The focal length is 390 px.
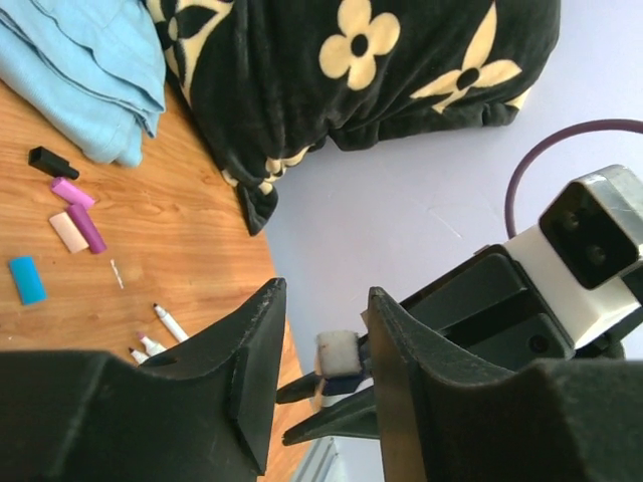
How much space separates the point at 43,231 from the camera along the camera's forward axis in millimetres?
277

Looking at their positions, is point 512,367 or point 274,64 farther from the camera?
point 274,64

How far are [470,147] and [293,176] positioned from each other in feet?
1.067

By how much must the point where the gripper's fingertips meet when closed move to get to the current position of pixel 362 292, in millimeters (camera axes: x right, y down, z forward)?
(65, 71, 580)

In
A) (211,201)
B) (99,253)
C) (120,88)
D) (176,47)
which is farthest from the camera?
(211,201)

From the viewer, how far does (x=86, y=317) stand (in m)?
0.290

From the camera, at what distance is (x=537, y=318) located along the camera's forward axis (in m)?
0.170

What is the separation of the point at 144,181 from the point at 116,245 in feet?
0.311

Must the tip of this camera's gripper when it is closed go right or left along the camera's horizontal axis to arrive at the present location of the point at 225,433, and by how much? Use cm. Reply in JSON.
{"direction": "left", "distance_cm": 1.7}

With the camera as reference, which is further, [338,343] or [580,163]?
[580,163]

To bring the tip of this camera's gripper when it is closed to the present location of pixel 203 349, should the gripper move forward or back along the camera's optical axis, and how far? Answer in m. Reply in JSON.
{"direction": "back", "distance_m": 0.067}

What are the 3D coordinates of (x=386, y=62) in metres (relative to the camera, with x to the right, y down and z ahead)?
(0.076, -0.236, 0.507)

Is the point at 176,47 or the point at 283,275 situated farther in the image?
the point at 283,275

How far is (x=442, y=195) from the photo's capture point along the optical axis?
0.699 m

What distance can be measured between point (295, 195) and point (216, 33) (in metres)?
0.338

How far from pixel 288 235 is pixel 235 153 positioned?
0.230 meters

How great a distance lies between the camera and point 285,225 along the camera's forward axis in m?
0.755

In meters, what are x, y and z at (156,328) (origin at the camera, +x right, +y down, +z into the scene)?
(-0.158, 0.078, 0.360)

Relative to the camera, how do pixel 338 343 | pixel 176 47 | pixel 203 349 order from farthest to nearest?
pixel 176 47 > pixel 338 343 > pixel 203 349

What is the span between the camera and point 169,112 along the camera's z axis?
0.497 meters

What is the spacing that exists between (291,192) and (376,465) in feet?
1.768

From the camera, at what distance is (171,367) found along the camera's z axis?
0.226ft

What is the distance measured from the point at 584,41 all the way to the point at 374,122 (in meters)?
0.390

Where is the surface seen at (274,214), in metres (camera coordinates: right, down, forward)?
(-0.102, -0.058, 0.759)

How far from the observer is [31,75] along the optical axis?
0.276 m

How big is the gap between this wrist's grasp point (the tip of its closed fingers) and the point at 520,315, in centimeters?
9.5

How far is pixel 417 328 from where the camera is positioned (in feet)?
0.327
